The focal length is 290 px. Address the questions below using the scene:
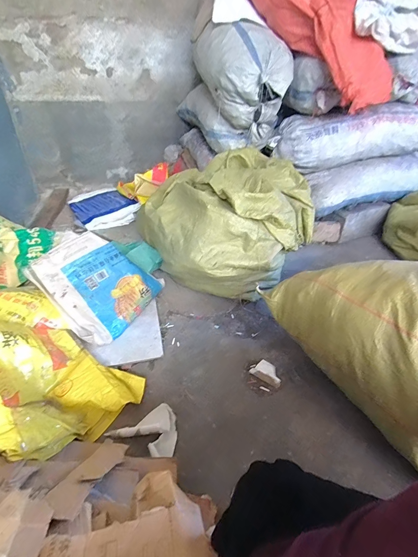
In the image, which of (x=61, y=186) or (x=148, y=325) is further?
(x=61, y=186)

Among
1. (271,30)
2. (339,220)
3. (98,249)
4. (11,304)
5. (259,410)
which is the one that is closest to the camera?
(259,410)

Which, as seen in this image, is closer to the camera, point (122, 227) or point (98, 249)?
point (98, 249)

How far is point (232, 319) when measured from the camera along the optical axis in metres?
1.23

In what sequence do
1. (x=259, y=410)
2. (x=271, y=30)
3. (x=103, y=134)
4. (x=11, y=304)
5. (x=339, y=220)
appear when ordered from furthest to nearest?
(x=103, y=134) → (x=339, y=220) → (x=271, y=30) → (x=11, y=304) → (x=259, y=410)

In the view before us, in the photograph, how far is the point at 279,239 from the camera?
3.880 feet

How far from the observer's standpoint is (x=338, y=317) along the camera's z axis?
30.00 inches

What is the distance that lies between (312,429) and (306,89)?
1522mm

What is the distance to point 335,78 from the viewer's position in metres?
1.31

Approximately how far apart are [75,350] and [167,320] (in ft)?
1.22

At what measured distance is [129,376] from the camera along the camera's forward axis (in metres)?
0.95

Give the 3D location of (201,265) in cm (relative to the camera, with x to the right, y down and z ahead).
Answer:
(-3.2, -5.1, 117.0)

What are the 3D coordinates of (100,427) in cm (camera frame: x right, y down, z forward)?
(-31.9, 43.7, 82.4)

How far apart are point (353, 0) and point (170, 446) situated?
6.214ft

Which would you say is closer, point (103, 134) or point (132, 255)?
point (132, 255)

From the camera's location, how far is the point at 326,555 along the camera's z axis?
0.728ft

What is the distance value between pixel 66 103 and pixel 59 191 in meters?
0.60

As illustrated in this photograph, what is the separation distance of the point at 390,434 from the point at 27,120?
101.49 inches

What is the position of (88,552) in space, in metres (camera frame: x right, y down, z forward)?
(-0.170, 0.386, 0.388)

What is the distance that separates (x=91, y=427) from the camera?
0.82m

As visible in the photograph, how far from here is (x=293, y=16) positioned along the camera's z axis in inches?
51.82

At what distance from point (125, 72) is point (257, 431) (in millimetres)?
2251

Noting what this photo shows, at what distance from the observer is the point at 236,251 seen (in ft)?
3.82
